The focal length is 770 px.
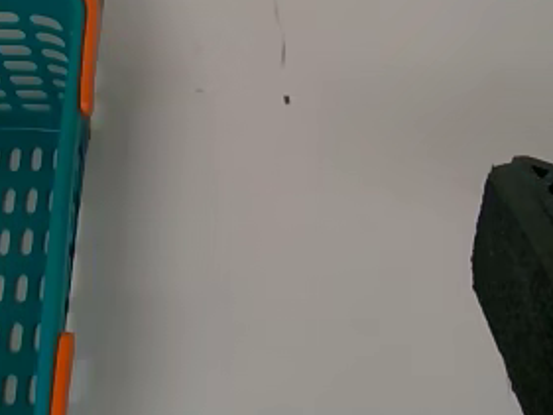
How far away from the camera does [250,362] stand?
0.429 m

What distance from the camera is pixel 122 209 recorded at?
0.456 meters

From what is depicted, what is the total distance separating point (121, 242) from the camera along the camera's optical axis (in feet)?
1.475

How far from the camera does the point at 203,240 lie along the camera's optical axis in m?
0.452

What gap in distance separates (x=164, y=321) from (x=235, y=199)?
8.2 cm

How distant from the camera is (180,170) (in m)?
0.467

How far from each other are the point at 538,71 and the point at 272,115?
17.9 centimetres

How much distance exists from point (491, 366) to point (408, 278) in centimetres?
6.4

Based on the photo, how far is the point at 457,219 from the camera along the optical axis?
0.464m

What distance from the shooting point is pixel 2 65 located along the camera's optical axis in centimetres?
49.8

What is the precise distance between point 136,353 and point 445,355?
0.169 m

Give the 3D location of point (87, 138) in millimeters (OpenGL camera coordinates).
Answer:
(-107, 39, -431)

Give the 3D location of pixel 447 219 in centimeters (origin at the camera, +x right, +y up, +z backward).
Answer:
(10.1, -0.6, -46.4)

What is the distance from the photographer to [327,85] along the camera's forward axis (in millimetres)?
492

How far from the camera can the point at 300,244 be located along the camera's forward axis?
17.86 inches

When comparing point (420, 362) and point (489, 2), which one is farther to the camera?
point (489, 2)

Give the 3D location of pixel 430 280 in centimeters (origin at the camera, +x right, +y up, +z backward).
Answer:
(8.7, -4.0, -45.0)

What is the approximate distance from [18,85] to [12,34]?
5.5 centimetres

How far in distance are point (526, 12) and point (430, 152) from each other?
0.433ft

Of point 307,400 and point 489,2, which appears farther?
point 489,2
